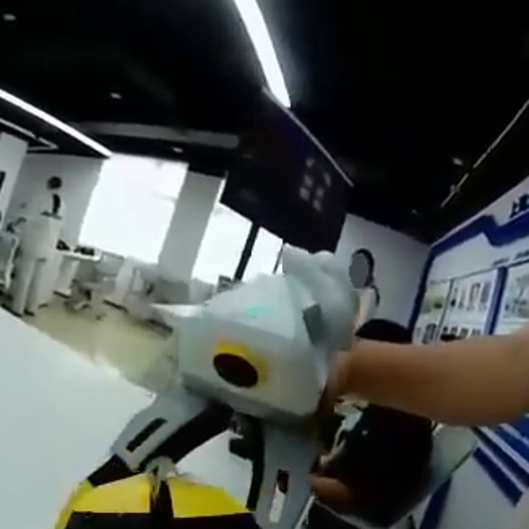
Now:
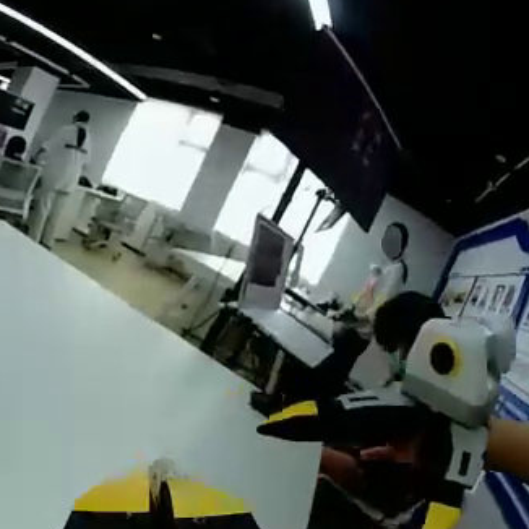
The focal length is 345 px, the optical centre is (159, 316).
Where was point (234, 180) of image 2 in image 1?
[206, 226]
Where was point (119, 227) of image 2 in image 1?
[99, 286]
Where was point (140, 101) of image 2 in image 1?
[106, 158]
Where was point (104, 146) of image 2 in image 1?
[77, 206]
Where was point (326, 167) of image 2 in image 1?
[278, 220]
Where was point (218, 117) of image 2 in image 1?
[183, 166]
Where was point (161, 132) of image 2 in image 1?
[130, 186]
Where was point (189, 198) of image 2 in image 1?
[164, 249]
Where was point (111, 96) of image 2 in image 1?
[78, 155]
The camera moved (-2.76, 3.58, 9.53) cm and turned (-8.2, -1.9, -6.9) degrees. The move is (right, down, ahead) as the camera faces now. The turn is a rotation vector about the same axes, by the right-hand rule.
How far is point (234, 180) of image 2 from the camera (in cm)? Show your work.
Match in image 1: (206, 226)
Lens distortion: too large to triangulate
Depth ≈ 478.5 cm
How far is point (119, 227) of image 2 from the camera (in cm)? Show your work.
Match in image 1: (99, 286)
Lens distortion: small
With the camera's turn undone = (99, 286) rotated by (8.2, 1.9, 6.9) degrees = (117, 229)
Disparity in x = 117 - 119 = -2 px, too small to triangulate
Depth ≈ 467.0 cm
